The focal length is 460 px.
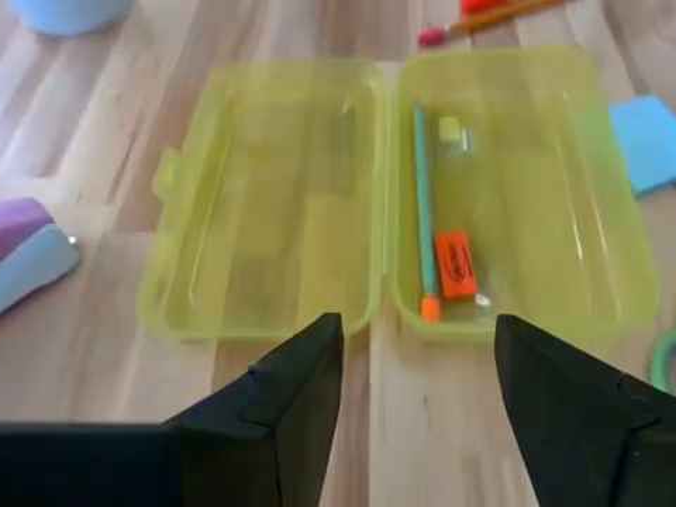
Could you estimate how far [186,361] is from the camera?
0.869 feet

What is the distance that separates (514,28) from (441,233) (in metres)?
0.24

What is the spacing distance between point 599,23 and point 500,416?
1.234ft

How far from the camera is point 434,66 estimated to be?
1.120ft

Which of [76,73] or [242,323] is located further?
[76,73]

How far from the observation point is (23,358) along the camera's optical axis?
0.894 ft

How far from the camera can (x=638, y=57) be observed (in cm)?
37.2

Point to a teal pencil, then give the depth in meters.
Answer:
[423,183], 0.310 meters

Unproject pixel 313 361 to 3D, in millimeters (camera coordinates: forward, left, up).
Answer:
(78, 4, -18)

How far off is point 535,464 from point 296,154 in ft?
0.94

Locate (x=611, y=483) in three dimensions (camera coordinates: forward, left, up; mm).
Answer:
(59, -38, -32)

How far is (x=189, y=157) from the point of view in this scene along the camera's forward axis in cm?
33.8

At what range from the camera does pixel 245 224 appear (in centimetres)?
30.9

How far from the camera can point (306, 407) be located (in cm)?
7.2

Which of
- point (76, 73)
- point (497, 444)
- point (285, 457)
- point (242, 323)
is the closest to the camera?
point (285, 457)

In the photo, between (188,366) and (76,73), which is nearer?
(188,366)

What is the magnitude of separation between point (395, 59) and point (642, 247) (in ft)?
0.81

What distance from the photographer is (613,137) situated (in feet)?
0.87
